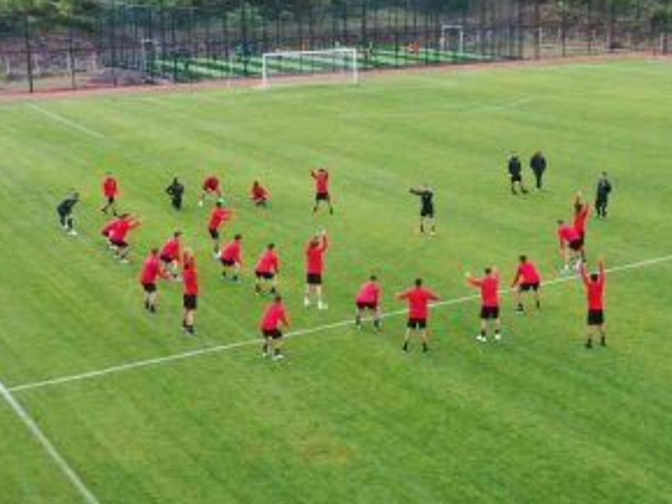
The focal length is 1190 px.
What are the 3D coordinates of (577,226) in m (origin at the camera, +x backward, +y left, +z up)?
(-25.79, -5.28, 0.56)

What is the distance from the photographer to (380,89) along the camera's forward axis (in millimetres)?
58650

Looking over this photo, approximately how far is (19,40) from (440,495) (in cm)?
6308

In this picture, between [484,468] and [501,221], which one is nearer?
[484,468]

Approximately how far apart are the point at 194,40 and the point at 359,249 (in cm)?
4287

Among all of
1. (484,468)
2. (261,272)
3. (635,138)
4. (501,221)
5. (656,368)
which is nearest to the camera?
(484,468)

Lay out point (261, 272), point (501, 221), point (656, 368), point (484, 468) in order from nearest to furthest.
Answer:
point (484, 468)
point (656, 368)
point (261, 272)
point (501, 221)

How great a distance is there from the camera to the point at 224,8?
7173cm

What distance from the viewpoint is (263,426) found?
1818 centimetres

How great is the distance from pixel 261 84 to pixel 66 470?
46.4m

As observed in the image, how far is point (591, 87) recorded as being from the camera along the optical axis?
5748cm

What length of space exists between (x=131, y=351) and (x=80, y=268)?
20.7ft

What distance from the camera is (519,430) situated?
57.8 ft

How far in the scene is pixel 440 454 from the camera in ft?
55.5

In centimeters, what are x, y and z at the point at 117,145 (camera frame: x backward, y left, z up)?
(-4402, 791, 389)

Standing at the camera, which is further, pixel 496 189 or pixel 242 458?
pixel 496 189

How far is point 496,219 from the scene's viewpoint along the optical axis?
30.8 metres

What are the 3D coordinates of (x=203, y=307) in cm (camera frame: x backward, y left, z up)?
(-2424, 264, -112)

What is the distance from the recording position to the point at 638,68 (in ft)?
214

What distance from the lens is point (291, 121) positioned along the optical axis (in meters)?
48.7

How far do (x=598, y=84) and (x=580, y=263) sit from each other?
34708 mm

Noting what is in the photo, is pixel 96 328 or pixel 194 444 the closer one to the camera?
pixel 194 444

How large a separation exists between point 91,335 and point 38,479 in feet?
20.3
